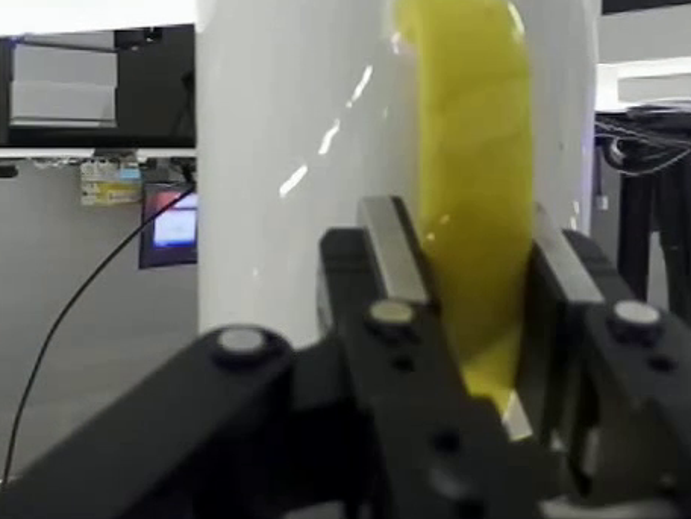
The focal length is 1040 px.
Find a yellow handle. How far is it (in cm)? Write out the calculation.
Location: (456, 22)
Opposite edges: (417, 202), (532, 191)
Span in pixels = √((532 - 417)² + (202 - 191)²) = 116 px
Real span ≈ 1.6 cm
Depth = focal length · real span / span in pixels = 1040 · 1.6 / 116 = 14.3 cm
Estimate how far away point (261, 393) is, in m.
0.113
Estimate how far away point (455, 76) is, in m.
0.148
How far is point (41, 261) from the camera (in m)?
4.282
